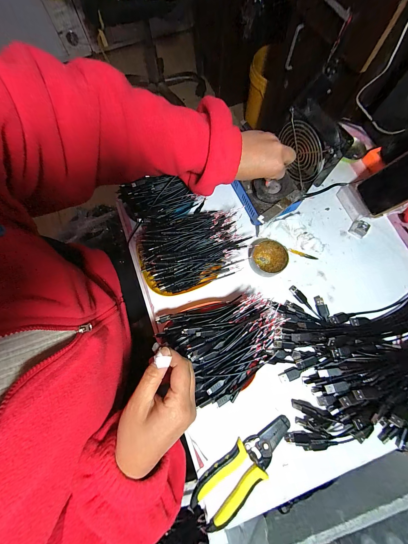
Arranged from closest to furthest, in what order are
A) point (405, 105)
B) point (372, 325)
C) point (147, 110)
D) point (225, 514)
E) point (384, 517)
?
1. point (147, 110)
2. point (225, 514)
3. point (372, 325)
4. point (405, 105)
5. point (384, 517)

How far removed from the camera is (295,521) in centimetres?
56.5

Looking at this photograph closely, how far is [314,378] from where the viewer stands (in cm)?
34.3

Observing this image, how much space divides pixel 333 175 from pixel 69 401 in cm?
58.6

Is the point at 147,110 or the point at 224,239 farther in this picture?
the point at 224,239

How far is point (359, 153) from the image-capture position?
47.3 centimetres

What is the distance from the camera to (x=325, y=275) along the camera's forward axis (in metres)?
0.402

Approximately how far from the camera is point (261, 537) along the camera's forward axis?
40.6 centimetres

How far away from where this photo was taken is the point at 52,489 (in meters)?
0.184

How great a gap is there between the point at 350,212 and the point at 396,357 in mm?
270

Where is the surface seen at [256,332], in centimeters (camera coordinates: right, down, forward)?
(7.8, 8.8, 32.0)

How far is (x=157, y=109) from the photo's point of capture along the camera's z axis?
0.249m

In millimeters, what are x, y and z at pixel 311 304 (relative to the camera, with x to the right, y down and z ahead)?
(189, 56, 383)

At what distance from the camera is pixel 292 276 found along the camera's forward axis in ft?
1.314

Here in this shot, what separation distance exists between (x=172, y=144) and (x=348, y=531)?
87.8 centimetres

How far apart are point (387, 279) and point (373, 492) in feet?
1.877

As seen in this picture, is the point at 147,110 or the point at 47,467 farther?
the point at 147,110

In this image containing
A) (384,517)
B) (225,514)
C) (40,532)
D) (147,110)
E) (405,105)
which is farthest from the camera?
(384,517)

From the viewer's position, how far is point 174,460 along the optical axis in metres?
0.266

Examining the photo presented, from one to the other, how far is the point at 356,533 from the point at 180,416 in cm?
69.4

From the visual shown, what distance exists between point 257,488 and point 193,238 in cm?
37.0

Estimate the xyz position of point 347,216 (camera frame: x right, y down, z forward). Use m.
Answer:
(0.289, -0.113, 0.434)

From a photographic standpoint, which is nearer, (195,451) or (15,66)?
(15,66)
